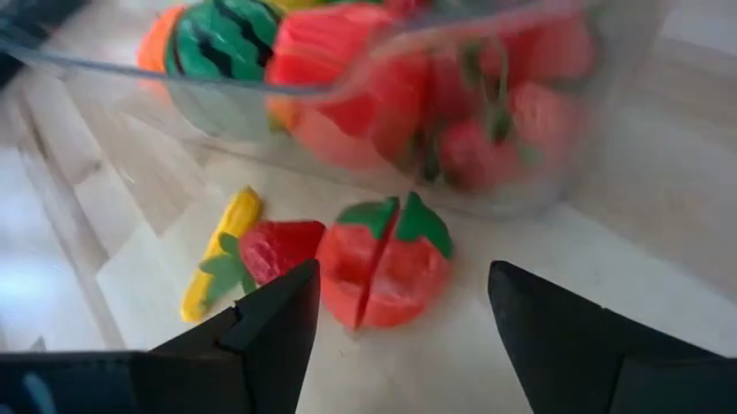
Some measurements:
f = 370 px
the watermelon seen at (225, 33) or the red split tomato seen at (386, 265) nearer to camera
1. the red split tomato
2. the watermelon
1

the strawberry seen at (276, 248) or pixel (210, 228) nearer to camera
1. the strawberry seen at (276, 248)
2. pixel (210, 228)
1

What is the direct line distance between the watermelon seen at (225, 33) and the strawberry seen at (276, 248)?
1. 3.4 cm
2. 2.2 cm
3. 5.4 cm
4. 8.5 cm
4

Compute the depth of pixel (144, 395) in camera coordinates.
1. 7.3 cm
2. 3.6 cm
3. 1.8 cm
2

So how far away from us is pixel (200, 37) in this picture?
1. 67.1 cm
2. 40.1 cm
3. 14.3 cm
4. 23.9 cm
3

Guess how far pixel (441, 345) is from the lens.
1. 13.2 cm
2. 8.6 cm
1

